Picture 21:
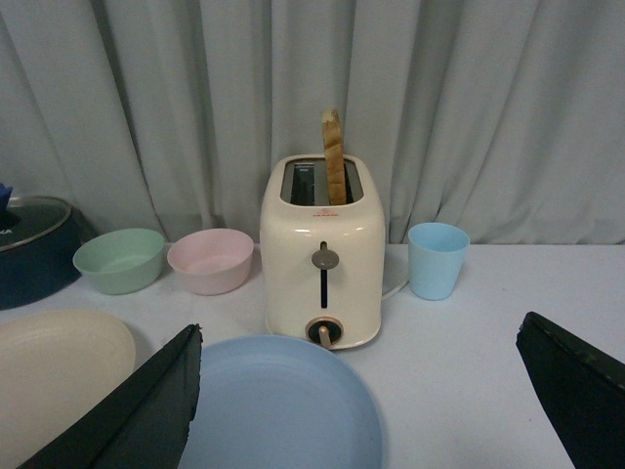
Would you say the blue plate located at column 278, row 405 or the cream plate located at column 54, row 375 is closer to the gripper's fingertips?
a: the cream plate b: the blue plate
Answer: b
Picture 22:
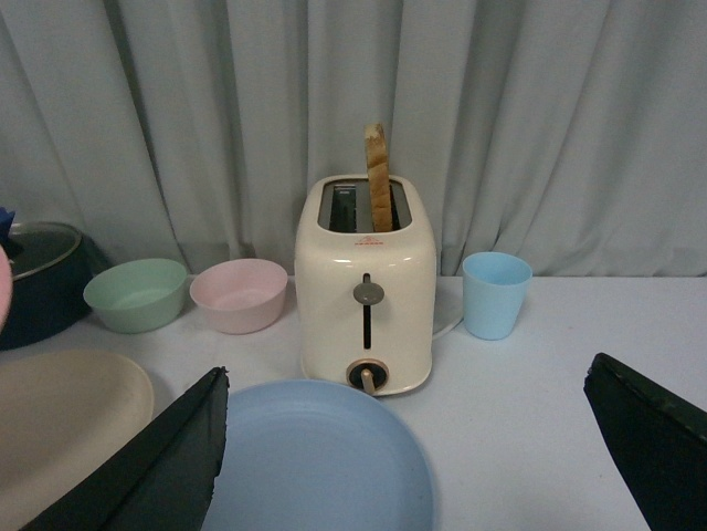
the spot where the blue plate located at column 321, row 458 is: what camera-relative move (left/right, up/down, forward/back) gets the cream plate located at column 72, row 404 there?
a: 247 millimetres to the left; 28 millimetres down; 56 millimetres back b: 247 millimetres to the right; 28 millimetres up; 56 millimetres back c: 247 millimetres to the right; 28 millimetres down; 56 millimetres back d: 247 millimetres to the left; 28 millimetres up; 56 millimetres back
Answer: c
